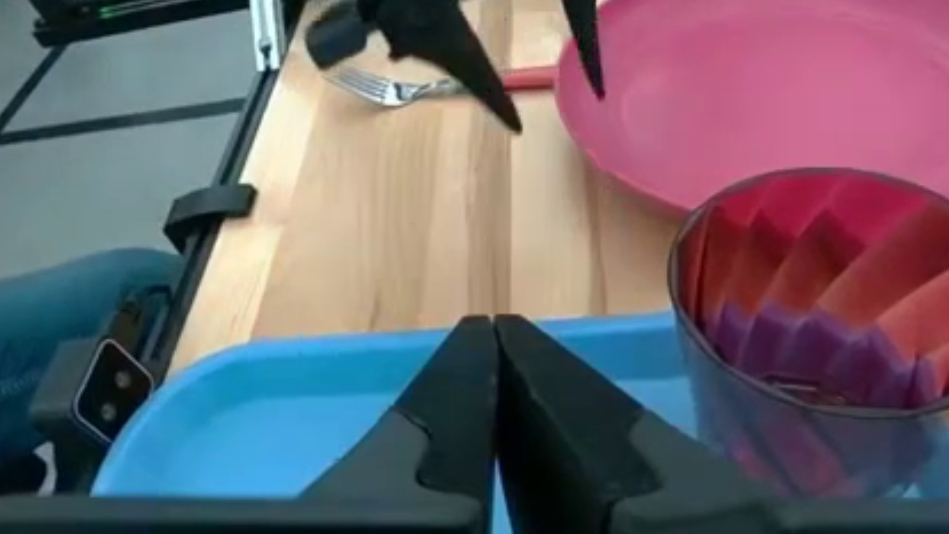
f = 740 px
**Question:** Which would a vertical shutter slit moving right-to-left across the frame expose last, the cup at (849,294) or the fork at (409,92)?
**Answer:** the fork

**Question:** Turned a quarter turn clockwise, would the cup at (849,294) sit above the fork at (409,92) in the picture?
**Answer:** no

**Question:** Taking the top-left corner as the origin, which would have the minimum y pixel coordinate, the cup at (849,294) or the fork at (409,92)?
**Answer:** the fork

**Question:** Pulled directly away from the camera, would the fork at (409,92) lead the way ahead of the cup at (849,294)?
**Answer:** yes

